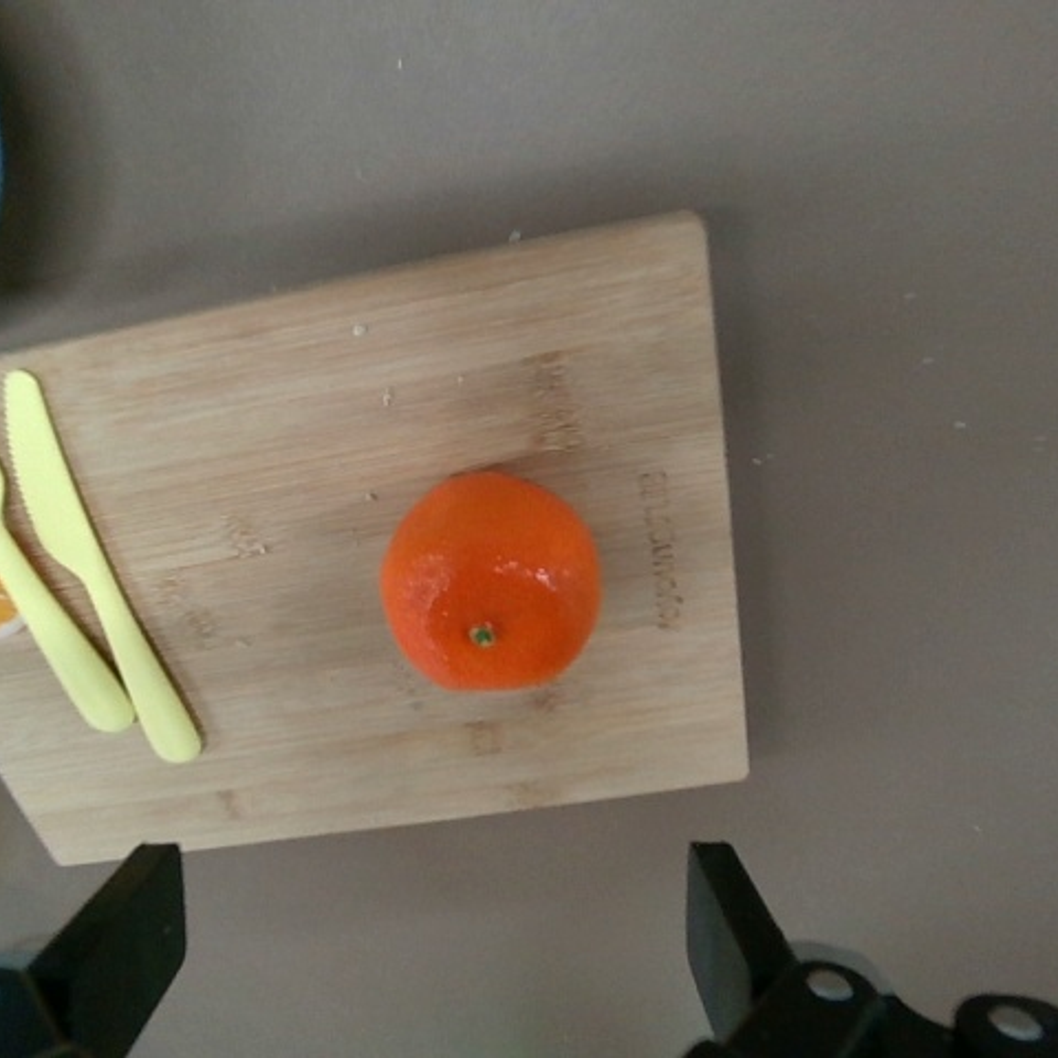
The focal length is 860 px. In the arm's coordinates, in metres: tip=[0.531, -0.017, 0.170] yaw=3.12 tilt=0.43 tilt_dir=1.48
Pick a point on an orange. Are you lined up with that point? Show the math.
Orange: at (492, 583)
Going straight down, the gripper lands at: (468, 560)
Offset right in the image ≈ 0.008 m
Offset up in the image ≈ -0.007 m
Image right, in the arm's axes = (cos(yaw), sin(yaw)) = (cos(3.12), sin(3.12)) = (-1.000, 0.022)
Image up, in the arm's axes = (-sin(yaw), cos(yaw)) = (-0.022, -1.000)
Move = offset right × image right + offset up × image up = 0.008 × (-1.000, 0.022) + (-0.007) × (-0.022, -1.000) = (-0.008, 0.007) m
New position = tip + move = (0.531, -0.017) + (-0.008, 0.007) = (0.523, -0.010) m
Length of the move = √((-0.008)² + 0.007²) = 0.011 m
Lined up (within 0.02 m)? 0.011 < 0.02, so yes
